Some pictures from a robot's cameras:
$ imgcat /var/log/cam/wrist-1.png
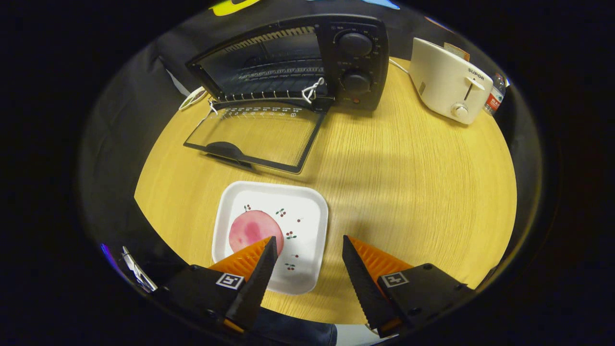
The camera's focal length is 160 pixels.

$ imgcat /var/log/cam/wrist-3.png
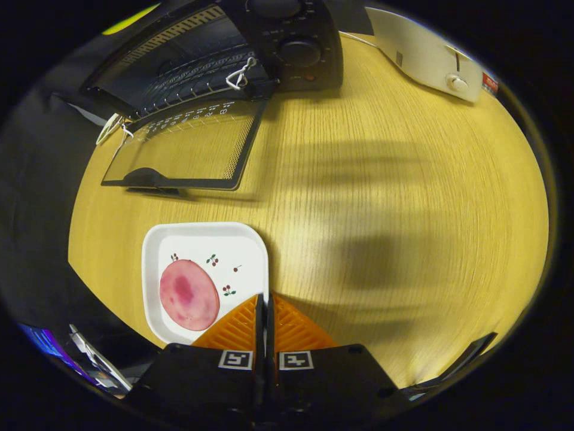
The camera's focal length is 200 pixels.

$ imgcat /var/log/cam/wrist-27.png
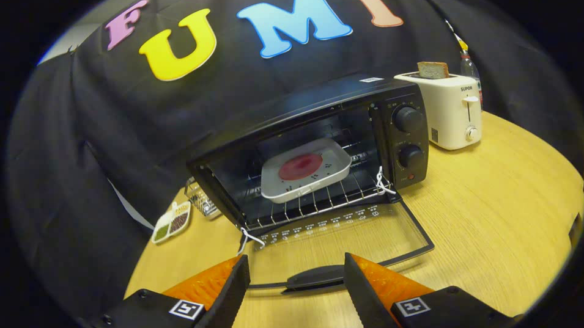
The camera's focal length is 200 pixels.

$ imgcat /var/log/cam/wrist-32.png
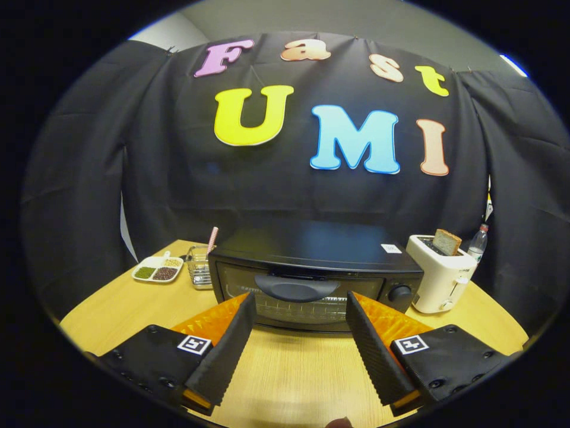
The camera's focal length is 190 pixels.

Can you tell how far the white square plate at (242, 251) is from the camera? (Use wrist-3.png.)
165 millimeters.
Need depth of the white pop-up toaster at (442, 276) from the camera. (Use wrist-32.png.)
281 millimeters.
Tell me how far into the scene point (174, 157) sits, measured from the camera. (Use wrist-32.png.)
785 millimeters.
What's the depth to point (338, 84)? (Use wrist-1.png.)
176 millimeters.
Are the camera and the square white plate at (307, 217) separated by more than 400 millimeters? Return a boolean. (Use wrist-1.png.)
False
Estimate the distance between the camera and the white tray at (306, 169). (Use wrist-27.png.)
326 millimeters.
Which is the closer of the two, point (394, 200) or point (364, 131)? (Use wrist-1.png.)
Point (394, 200).
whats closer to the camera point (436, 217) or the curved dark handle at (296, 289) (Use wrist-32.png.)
The curved dark handle at (296, 289).
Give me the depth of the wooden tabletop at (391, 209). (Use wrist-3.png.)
143 millimeters.
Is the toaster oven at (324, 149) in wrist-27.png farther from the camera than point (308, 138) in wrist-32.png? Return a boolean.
False
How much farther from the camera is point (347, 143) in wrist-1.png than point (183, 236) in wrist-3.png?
33 millimeters.
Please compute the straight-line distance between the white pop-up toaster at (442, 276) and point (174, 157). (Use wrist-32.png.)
1085 millimeters.
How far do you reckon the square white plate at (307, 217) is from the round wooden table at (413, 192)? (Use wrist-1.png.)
143 millimeters.
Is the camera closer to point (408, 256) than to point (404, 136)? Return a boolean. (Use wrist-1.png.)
True
